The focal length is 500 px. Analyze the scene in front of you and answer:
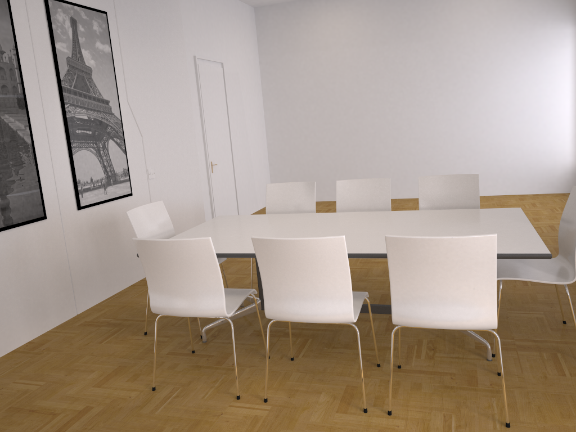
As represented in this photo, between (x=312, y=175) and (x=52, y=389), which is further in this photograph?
(x=312, y=175)

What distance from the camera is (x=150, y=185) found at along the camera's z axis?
5.37m

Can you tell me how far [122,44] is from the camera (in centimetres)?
499

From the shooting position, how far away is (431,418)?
242 centimetres

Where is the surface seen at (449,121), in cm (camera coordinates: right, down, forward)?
(263, -138, 813)

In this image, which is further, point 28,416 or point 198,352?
point 198,352

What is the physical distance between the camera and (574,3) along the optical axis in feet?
24.0

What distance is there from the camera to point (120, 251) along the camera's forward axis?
4862 mm

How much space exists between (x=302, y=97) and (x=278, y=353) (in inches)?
247

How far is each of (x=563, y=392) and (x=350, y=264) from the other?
2.67 meters

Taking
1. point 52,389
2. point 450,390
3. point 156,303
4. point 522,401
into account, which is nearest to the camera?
point 522,401

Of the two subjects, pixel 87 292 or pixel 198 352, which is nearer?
pixel 198 352

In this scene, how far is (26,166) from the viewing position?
3.81m

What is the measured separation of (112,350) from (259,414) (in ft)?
4.73

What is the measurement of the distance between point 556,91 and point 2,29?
7.33 meters

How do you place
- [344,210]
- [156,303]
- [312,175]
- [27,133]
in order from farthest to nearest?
1. [312,175]
2. [344,210]
3. [27,133]
4. [156,303]

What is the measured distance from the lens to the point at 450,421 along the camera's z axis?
2383 millimetres

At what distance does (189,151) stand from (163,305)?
3.64m

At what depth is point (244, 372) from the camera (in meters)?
3.03

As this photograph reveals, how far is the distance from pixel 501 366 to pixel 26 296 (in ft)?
10.9

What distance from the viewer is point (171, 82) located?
19.1 feet

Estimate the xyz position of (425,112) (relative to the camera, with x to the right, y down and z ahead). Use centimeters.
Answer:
(227, -153, 822)

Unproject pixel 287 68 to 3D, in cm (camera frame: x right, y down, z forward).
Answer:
(-1, -241, 881)
